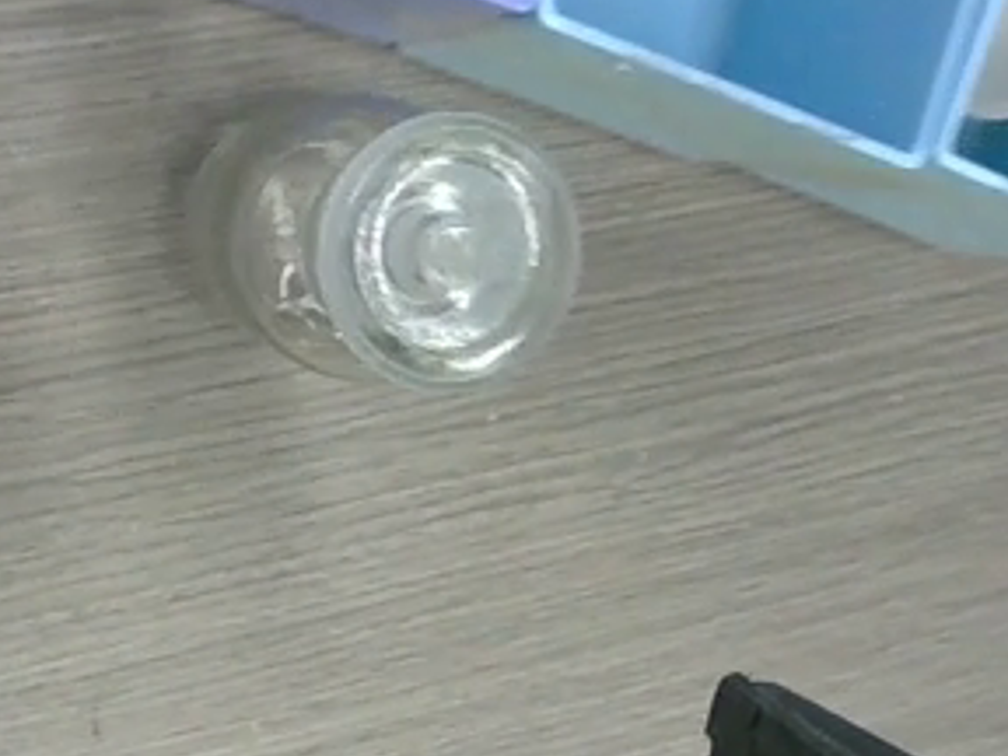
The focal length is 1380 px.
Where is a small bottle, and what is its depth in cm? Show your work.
Position in the image: (393, 243)
Edges: (361, 375), (404, 106)
Apparent size = √((404 − 361)² + (375 − 106)²) = 272 px
Real size ≈ 3.7 cm
Distance from the camera = focal length × real size / apparent size = 1380 × 3.7 / 272 = 18.8 cm
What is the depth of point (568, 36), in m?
0.202
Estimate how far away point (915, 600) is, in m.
0.337
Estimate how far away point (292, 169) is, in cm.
23.3
